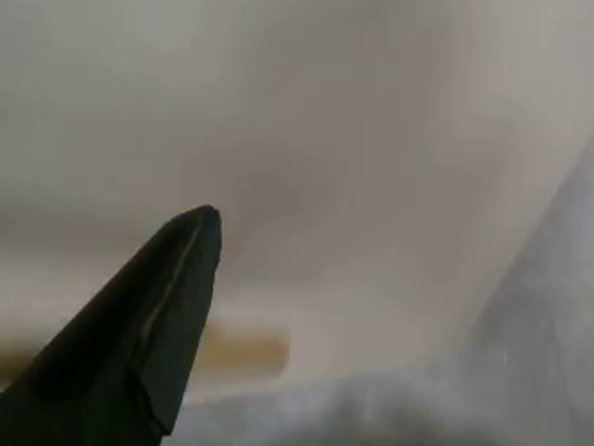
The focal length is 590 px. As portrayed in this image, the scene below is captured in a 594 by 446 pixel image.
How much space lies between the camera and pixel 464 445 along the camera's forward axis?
694 mm

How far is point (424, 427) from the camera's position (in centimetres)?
72.2

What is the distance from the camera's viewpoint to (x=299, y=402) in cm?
79.9

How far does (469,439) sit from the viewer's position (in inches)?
27.21

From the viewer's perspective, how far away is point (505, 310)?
68.7cm

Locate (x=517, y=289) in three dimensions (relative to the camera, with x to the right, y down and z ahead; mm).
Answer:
(269, 81, 679)

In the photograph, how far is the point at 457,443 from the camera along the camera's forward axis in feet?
2.292

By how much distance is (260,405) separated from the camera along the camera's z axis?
0.827 metres

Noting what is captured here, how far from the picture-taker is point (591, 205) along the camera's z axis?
661mm

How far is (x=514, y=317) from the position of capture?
68.1 cm
